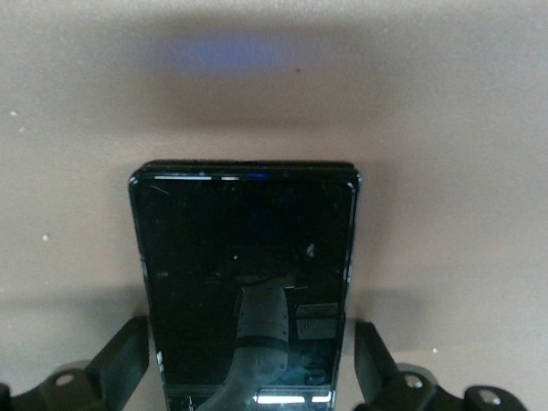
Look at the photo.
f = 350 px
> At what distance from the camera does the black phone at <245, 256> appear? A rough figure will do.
12 centimetres.
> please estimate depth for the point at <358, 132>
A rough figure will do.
11 centimetres.
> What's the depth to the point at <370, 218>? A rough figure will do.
12 centimetres.
